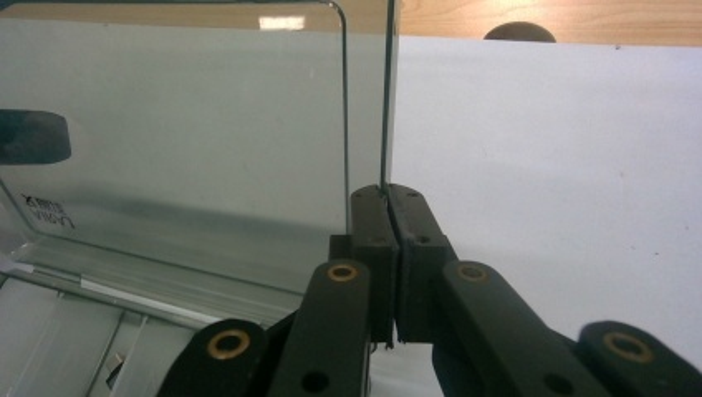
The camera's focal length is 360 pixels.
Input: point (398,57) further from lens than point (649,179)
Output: Yes.
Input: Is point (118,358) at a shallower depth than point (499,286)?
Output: No.
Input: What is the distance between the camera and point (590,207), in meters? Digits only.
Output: 0.180
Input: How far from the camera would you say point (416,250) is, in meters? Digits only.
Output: 0.076
